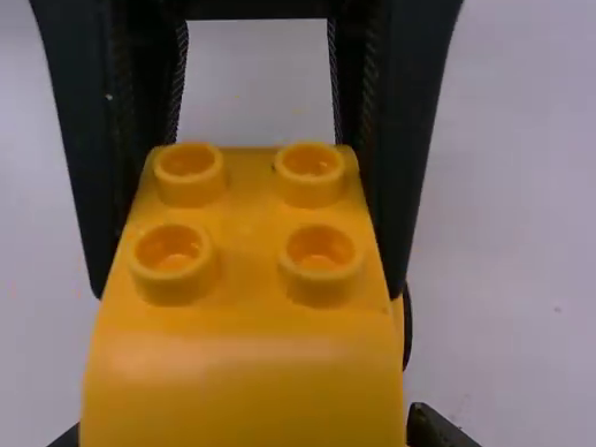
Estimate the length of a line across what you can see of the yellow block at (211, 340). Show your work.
Physical span ≈ 3.3 cm
Edges: (92, 340), (402, 340)
Span in the image = 402 − 92 = 310 px
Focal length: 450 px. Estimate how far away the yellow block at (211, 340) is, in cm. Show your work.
Depth = focal length × physical span ÷ span in the image = 450 × 3.3 ÷ 310 = 4.8 cm
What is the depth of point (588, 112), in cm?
17.3
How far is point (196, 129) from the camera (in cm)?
17.8
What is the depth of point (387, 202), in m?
0.061
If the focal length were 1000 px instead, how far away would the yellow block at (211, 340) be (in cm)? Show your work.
Depth = focal length × physical span ÷ span in the image = 1000 × 3.3 ÷ 310 = 10.6 cm
